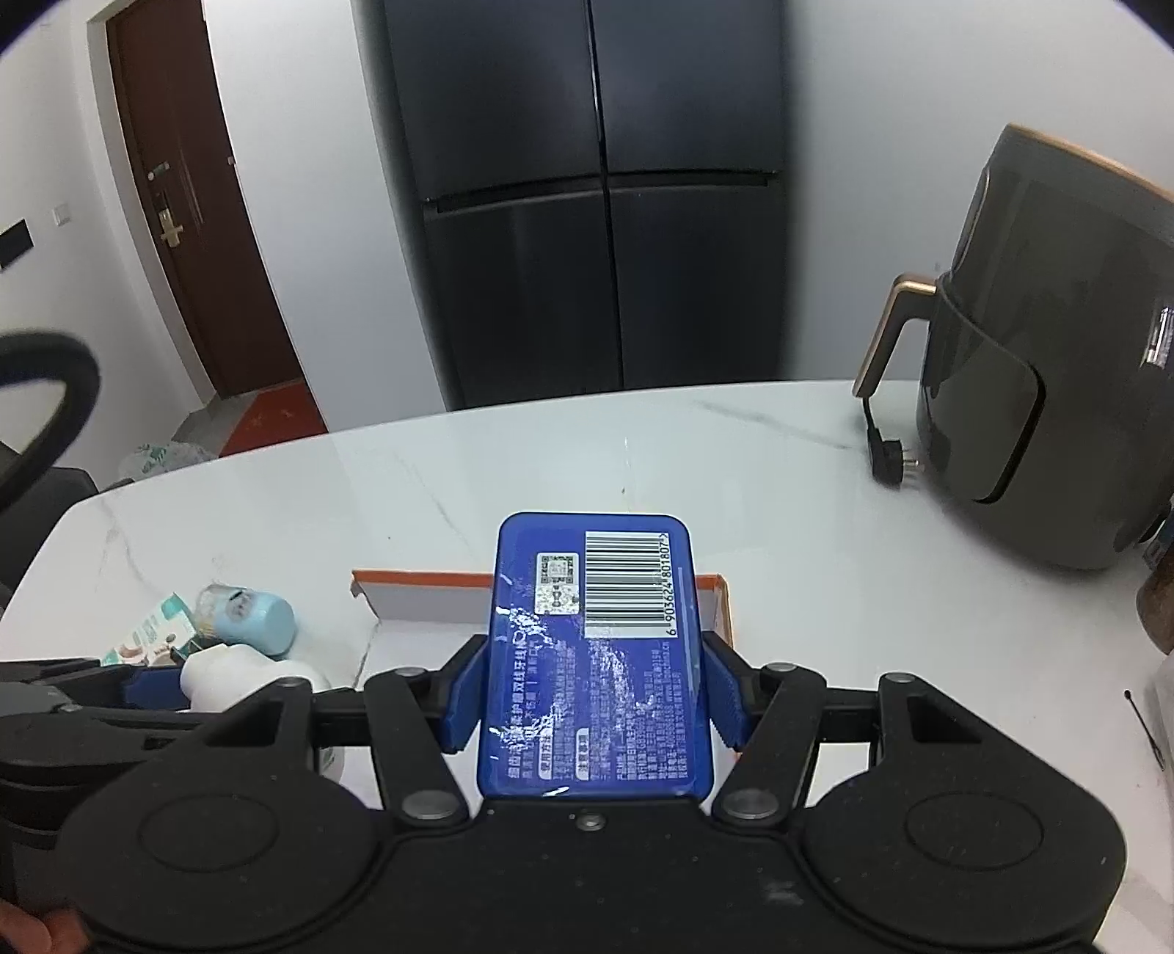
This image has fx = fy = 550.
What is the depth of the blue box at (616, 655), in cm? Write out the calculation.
True size ≈ 4.9 cm
Endpoints: (488, 654), (701, 657)
Size in pixels = √((701 − 488)² + (657 − 654)²) = 213 px
Distance = focal length × true size ÷ size in pixels = 550 × 4.9 ÷ 213 = 12.7 cm
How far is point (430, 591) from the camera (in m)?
0.326
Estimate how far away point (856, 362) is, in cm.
103.2
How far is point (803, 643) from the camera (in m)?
0.314
